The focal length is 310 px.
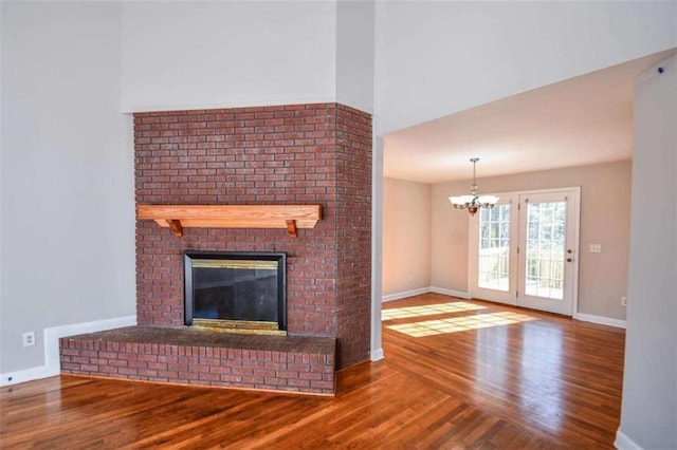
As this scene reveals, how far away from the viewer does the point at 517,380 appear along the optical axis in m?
2.84

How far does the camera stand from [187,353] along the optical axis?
2748 millimetres

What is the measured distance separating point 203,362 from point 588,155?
5136 mm

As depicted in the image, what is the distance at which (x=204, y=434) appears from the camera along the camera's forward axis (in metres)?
2.09

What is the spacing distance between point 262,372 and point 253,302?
0.70 metres

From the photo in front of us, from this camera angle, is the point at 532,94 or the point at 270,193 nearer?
the point at 532,94

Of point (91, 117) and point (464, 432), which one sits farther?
point (91, 117)

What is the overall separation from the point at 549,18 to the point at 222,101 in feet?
9.15

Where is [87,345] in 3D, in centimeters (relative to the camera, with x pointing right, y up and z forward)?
(-232, -112, 286)

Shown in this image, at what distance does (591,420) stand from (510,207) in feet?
12.9

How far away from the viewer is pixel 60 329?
296 cm

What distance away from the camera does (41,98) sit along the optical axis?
2895 millimetres

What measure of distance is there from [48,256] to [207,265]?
1413 mm

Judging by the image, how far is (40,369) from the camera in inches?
112

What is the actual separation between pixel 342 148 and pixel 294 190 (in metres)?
0.62

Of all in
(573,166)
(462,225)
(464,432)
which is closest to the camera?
(464,432)

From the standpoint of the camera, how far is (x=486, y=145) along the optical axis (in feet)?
11.8

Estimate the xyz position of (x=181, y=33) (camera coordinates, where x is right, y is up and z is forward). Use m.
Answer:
(-1.60, 1.96, 3.16)

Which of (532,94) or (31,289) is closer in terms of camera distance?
(532,94)

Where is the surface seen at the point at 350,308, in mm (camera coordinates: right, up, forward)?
(122, -846, 3125)

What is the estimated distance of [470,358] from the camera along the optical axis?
3.31 metres

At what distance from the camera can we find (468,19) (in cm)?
254

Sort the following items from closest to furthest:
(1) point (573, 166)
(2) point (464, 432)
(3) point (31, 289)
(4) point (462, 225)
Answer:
(2) point (464, 432), (3) point (31, 289), (1) point (573, 166), (4) point (462, 225)
